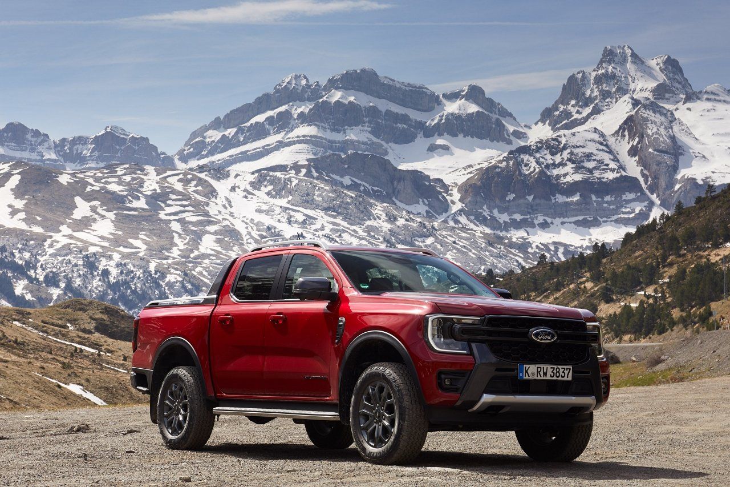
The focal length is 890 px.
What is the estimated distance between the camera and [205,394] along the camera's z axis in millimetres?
11125

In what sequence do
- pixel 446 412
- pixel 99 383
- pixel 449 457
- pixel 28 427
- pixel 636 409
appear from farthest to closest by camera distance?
pixel 99 383
pixel 636 409
pixel 28 427
pixel 449 457
pixel 446 412

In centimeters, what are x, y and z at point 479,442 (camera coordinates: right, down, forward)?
(173, 298, 1341)

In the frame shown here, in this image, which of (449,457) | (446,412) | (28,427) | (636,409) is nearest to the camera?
(446,412)

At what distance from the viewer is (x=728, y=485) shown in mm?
8273

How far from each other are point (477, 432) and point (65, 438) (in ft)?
23.3

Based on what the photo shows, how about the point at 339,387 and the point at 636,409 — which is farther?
the point at 636,409

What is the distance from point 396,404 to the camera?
28.5 feet

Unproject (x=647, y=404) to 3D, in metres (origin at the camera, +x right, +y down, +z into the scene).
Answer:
(7.53, 4.29, 23.80)

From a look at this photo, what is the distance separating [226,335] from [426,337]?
325 centimetres

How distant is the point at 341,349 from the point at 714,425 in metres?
10.6

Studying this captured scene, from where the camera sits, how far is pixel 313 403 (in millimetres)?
9805

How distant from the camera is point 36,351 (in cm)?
6400

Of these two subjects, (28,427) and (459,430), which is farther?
(28,427)

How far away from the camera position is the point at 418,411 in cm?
860

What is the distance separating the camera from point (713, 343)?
153 ft

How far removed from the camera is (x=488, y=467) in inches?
363

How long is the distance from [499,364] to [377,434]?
147cm

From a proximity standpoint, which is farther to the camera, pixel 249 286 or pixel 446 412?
pixel 249 286

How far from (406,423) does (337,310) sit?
1593mm

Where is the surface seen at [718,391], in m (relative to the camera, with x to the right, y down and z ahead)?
(10.92, 4.58, 27.55)

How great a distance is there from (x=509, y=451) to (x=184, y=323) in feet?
15.2

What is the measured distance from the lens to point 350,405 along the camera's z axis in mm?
9414
